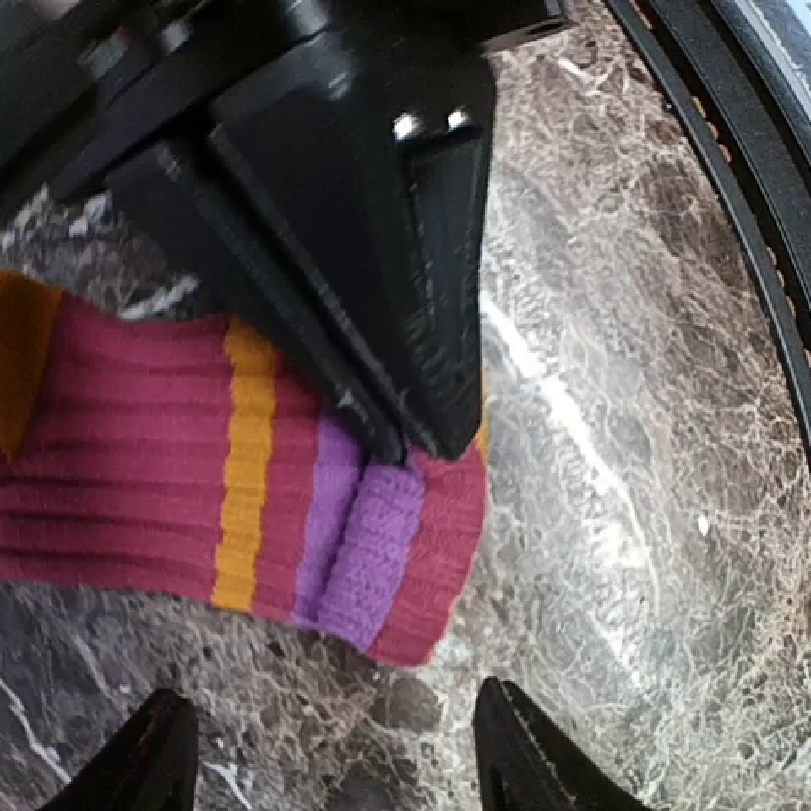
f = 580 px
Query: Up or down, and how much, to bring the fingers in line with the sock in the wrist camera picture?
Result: Up: 2.6 centimeters
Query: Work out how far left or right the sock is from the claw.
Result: Left: 7.4 centimeters
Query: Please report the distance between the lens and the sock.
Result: Approx. 13.4 centimeters
